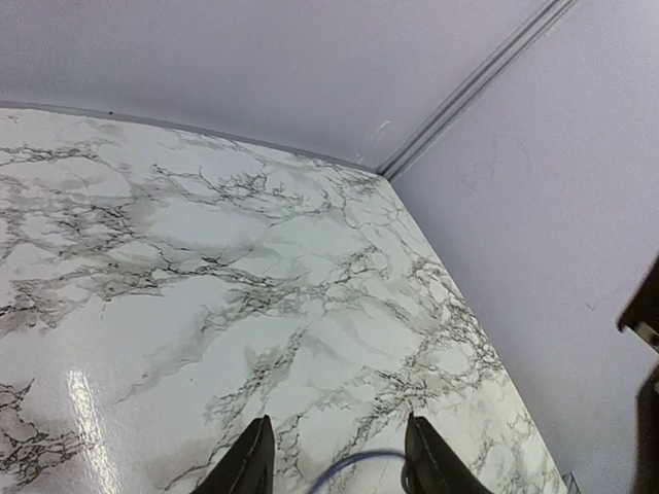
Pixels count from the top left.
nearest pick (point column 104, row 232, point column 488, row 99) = point column 104, row 232
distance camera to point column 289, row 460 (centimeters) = 22.3
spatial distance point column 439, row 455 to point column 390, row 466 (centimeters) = 24.8
